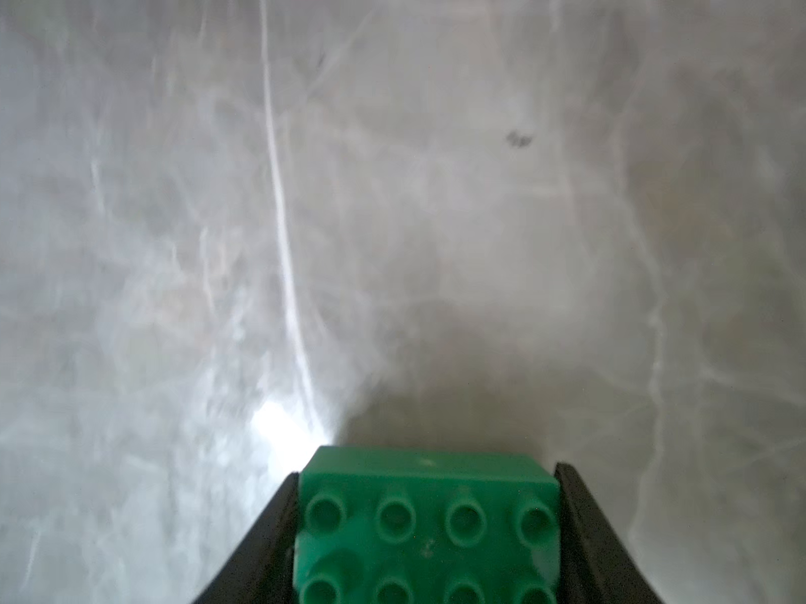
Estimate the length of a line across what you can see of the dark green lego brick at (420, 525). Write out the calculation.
Physical span ≈ 5.7 cm
Edges: (300, 525), (558, 525)
Apparent span = 558 - 300 = 258 px
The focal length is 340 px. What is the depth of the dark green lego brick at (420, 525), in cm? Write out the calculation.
Depth = focal length * physical span / apparent span = 340 * 5.7 / 258 = 7.5 cm
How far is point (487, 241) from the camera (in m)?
0.107
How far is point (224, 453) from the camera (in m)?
0.117
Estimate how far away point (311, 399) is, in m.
0.114
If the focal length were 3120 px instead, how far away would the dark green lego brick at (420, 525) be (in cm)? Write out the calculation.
Depth = focal length * physical span / apparent span = 3120 * 5.7 / 258 = 68.9 cm
